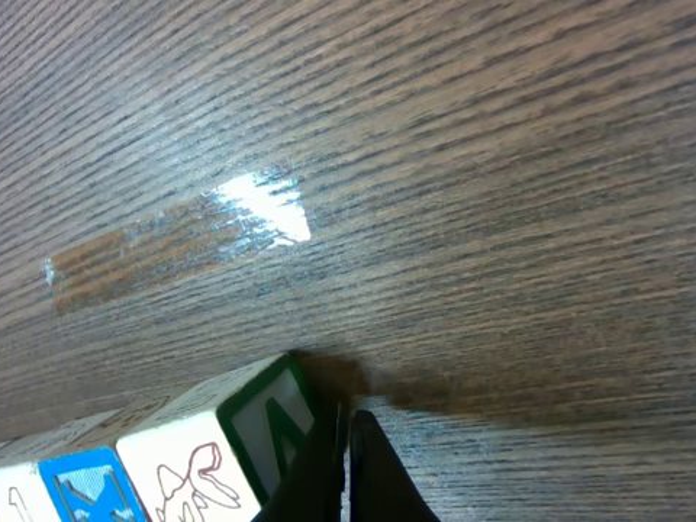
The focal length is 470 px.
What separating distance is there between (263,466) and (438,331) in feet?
0.142

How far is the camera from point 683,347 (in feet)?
0.264

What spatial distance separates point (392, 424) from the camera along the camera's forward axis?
0.346 ft

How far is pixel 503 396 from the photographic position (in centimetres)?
9.4

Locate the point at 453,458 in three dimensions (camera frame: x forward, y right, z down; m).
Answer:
(0.102, 0.023, 0.043)

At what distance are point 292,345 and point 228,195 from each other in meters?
0.038

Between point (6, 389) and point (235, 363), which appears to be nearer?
point (235, 363)

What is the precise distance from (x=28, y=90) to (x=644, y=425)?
0.167 meters

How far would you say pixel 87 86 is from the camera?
11.9 cm

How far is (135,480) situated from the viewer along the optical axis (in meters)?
0.097

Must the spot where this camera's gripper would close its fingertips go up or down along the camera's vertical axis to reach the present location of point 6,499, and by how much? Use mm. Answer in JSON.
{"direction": "down", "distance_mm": 26}

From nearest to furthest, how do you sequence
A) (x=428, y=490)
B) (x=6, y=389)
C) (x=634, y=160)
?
(x=634, y=160), (x=428, y=490), (x=6, y=389)

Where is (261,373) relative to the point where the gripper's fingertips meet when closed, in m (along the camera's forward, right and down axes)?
(0.006, -0.018, -0.010)

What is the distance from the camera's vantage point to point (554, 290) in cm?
8.7

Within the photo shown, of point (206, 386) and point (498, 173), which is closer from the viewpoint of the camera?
point (498, 173)

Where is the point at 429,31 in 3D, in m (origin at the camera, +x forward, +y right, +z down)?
(0.086, 0.015, -0.042)

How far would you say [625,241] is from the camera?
0.081 meters

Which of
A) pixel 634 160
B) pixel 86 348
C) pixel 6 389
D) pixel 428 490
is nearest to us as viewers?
pixel 634 160

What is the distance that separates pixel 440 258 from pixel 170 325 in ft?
0.245

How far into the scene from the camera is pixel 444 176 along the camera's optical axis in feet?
0.295

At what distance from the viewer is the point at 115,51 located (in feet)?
0.372

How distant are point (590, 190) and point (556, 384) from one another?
0.037 m

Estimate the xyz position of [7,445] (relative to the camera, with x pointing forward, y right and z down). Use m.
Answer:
(0.157, -0.114, 0.062)

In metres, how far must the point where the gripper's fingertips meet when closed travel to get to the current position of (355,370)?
0.015

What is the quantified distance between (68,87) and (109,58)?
16 millimetres

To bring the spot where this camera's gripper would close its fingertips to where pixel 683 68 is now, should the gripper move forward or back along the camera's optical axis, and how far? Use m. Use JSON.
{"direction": "back", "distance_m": 0.022}

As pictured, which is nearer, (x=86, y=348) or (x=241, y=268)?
(x=241, y=268)
